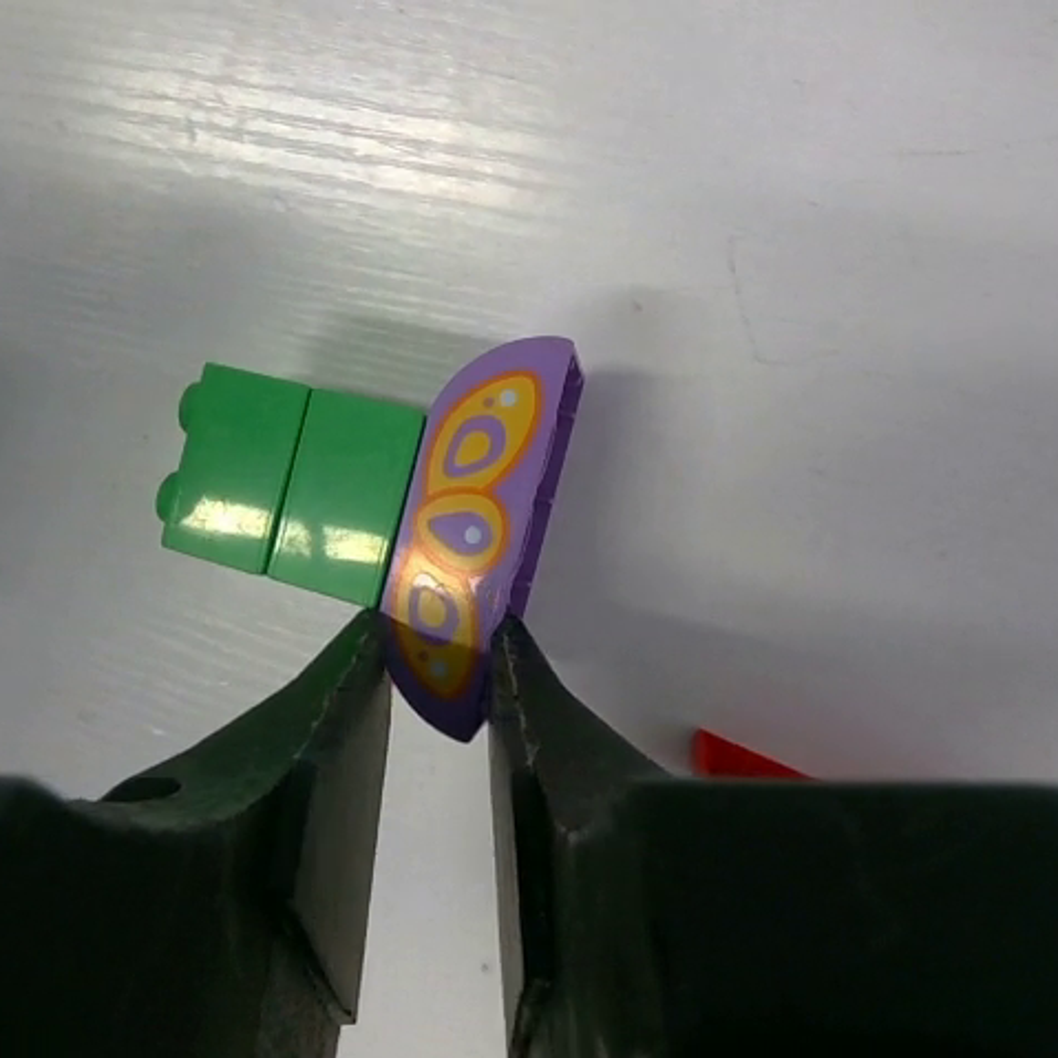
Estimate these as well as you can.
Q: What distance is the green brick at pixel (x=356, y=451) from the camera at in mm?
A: 139
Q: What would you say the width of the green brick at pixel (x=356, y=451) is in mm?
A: 19
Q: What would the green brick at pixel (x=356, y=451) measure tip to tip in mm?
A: 33
